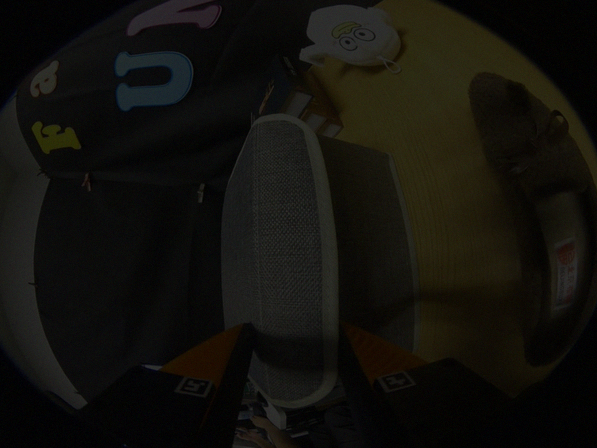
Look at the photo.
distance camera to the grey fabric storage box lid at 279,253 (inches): 5.2
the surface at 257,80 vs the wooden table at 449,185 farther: surface at 257,80
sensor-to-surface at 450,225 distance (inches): 7.8
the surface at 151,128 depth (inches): 27.9
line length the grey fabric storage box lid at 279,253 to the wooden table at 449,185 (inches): 7.9
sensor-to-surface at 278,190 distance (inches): 5.6
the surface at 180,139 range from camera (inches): 32.5
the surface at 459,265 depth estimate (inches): 7.2
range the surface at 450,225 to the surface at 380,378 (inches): 7.8
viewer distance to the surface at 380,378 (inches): 2.5
